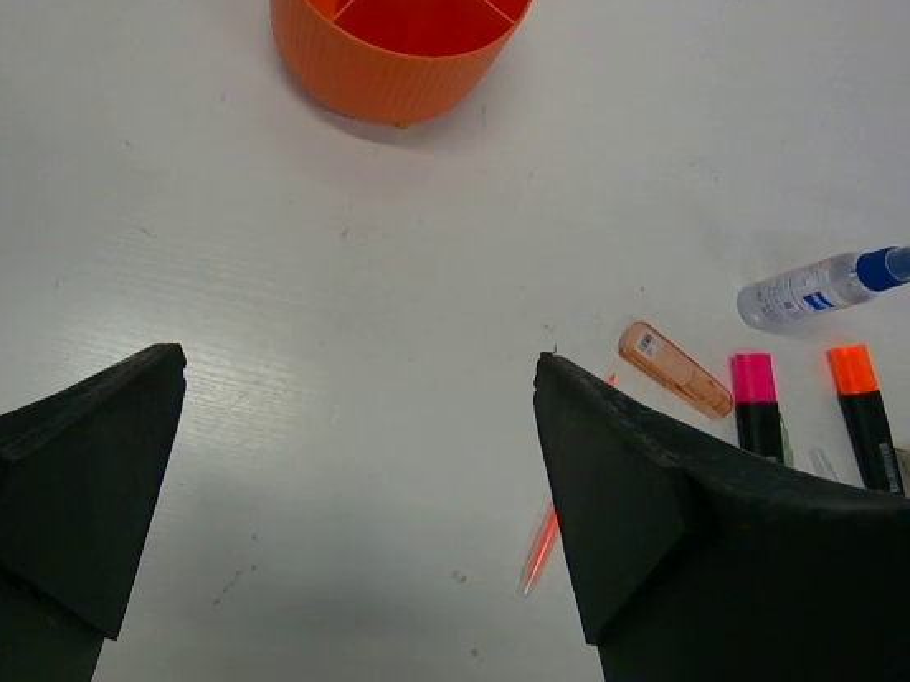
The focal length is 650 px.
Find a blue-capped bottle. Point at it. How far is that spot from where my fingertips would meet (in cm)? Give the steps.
Where the fingertips would meet: at (354, 364), depth ≈ 14.9 cm
Blue-capped bottle: at (841, 281), depth ≈ 37.4 cm
Forward = object depth - fingertip depth = 37.4 - 14.9 = 22.5 cm
Right of the fingertips ≈ 27.5 cm
Down from the fingertips ≈ -2.3 cm
Straight-line distance = √(forward² + right² + down²) = √(22.5² + 27.5² + (-2.3)²) = 35.6 cm
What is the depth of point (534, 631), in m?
0.37
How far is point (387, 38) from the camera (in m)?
0.37
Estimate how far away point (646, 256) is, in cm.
44.3
